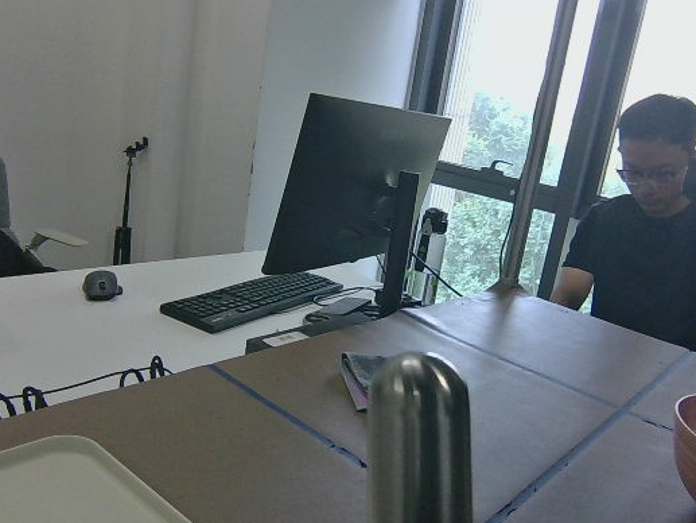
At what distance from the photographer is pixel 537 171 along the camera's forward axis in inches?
51.44

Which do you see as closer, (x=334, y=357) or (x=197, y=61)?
(x=334, y=357)

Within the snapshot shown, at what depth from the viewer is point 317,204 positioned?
1088 mm

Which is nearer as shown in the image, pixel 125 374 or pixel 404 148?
pixel 125 374

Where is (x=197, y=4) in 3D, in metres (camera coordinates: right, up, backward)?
(-0.616, 1.051, -2.604)

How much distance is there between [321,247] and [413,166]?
1.040 feet

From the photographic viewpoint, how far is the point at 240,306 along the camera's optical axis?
128.1 cm

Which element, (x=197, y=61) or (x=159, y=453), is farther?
(x=197, y=61)

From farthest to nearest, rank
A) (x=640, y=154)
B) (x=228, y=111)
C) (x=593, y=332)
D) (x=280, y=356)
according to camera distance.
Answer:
(x=228, y=111)
(x=640, y=154)
(x=593, y=332)
(x=280, y=356)

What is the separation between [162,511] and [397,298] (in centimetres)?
80.9

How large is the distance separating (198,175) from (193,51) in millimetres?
510

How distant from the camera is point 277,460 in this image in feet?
2.03

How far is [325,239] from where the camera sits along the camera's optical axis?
1.15 meters

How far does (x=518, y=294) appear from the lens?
1.36 meters

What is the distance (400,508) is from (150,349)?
3.342 ft

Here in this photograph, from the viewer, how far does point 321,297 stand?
56.31 inches

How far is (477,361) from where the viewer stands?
3.103ft

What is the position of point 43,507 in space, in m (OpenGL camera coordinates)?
(-0.241, -0.195, -0.506)

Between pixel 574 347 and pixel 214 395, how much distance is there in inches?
25.48

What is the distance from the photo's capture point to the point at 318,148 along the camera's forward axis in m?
1.03

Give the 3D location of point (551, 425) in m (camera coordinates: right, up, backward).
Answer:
(0.255, -0.206, -0.775)

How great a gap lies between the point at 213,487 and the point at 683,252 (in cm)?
129.9

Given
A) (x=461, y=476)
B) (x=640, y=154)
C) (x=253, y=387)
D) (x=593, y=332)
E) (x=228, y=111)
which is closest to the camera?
(x=461, y=476)
